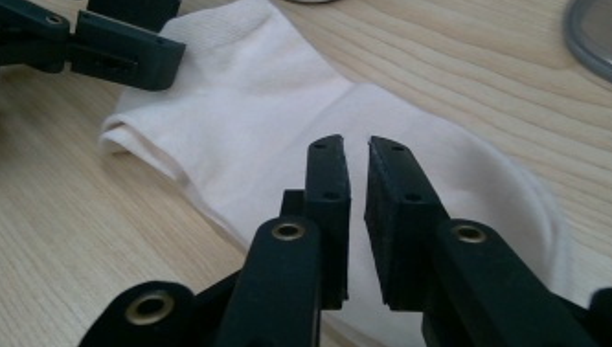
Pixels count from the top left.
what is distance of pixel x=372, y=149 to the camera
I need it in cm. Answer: Its depth is about 9.7 cm.
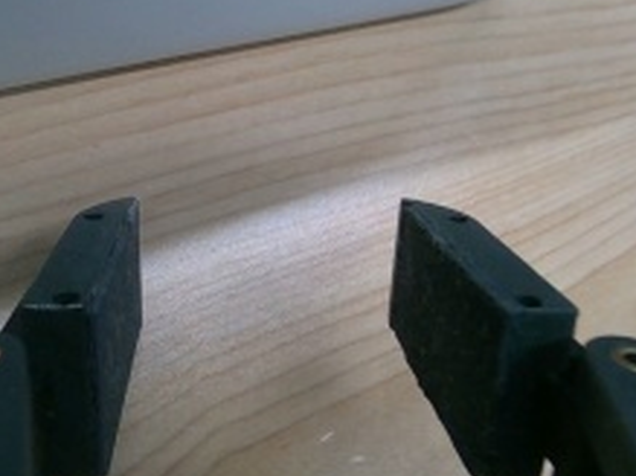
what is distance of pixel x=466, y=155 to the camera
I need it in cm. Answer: Its depth is about 15.9 cm.
